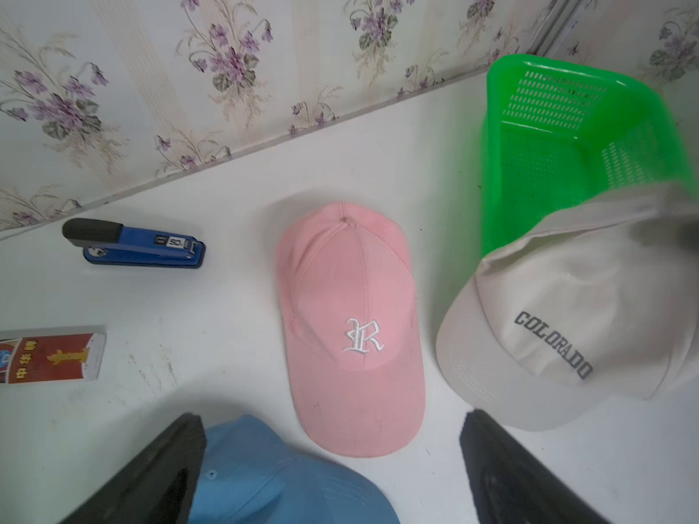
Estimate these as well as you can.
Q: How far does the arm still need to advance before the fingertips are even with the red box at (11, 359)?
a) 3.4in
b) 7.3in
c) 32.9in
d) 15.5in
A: b)
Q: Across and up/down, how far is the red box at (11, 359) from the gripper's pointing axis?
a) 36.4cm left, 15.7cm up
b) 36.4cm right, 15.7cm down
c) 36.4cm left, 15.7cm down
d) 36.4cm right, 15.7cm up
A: c)
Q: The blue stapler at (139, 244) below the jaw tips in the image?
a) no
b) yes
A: a)
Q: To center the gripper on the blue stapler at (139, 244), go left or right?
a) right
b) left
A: b)
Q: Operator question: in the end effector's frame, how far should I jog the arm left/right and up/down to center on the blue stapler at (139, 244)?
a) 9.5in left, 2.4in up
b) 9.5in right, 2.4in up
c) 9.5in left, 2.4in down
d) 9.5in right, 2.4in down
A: c)
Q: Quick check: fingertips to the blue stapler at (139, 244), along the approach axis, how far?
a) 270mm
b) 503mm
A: a)
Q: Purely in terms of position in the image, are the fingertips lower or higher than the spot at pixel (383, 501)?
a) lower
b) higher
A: b)
